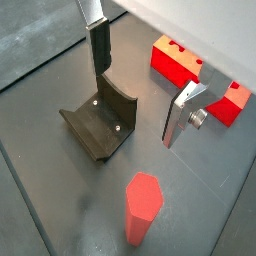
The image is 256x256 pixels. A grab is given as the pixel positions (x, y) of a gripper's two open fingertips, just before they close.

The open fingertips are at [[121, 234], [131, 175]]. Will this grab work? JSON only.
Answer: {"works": true}

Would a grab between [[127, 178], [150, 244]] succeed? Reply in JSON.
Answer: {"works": true}

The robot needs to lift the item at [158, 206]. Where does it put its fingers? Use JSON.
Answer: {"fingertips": [[116, 192], [166, 221]]}

